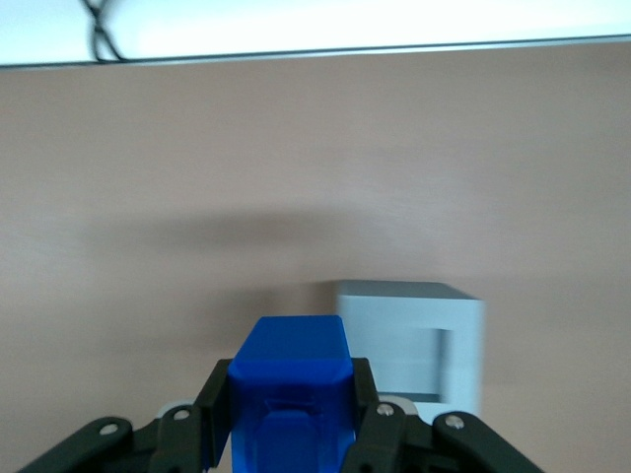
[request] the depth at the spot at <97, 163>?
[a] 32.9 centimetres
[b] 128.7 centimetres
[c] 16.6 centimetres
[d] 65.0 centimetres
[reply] [a] 32.9 centimetres
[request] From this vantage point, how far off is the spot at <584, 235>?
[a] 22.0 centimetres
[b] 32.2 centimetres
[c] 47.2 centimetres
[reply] [b] 32.2 centimetres
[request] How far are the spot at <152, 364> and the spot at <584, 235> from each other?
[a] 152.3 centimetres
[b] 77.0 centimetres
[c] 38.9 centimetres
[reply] [c] 38.9 centimetres
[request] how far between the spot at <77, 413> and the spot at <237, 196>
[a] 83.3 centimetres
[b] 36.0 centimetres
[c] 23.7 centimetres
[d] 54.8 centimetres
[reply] [c] 23.7 centimetres
